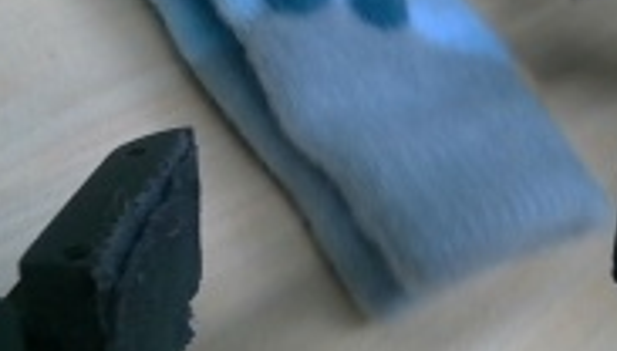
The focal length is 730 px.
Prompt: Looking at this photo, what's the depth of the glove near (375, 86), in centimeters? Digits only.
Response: 14.6

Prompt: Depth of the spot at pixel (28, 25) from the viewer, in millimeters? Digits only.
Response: 152

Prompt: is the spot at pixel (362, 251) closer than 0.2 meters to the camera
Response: Yes.

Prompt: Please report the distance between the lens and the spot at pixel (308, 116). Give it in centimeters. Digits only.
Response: 13.9

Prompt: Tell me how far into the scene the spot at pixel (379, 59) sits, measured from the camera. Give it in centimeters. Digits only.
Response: 14.9

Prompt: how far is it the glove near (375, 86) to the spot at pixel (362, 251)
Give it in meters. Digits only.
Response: 0.033

